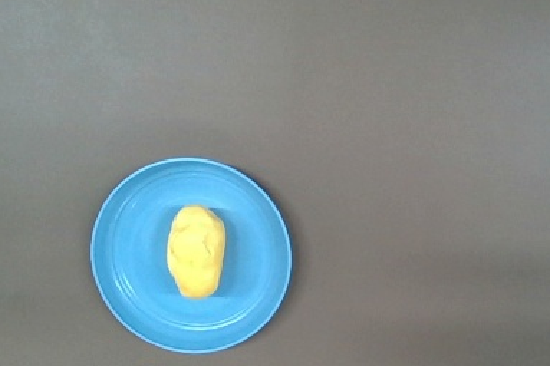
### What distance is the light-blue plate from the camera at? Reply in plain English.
The camera is 56.4 cm from the light-blue plate.

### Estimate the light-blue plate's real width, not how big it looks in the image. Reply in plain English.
Looks like 19.9 cm.

